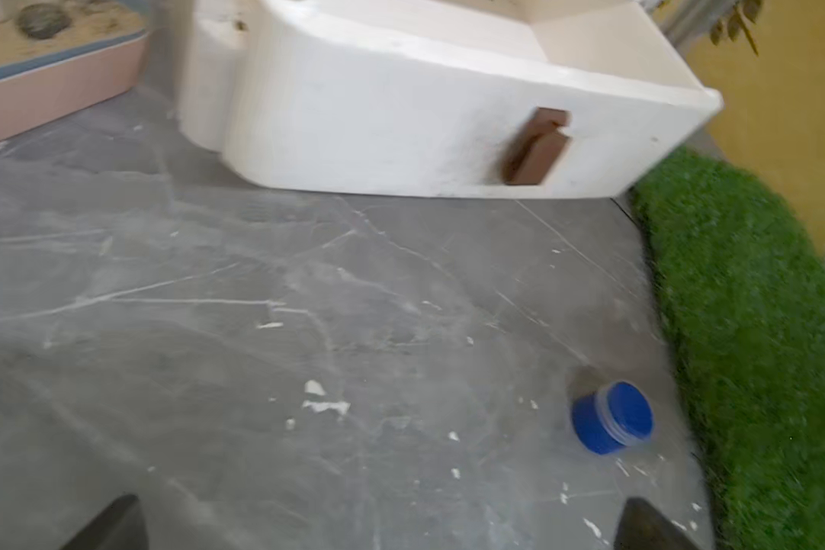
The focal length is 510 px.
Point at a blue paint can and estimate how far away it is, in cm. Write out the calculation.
Position in the image: (610, 413)
Opposite edges: (575, 431), (649, 405)
Span in pixels = sqrt((649 - 575)**2 + (431 - 405)**2) = 78 px
Physical span ~ 4.5 cm
Depth = focal length * physical span / span in pixels = 510 * 4.5 / 78 = 29.4 cm
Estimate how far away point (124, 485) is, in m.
0.208
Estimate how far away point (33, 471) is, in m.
0.198
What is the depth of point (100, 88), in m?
0.293
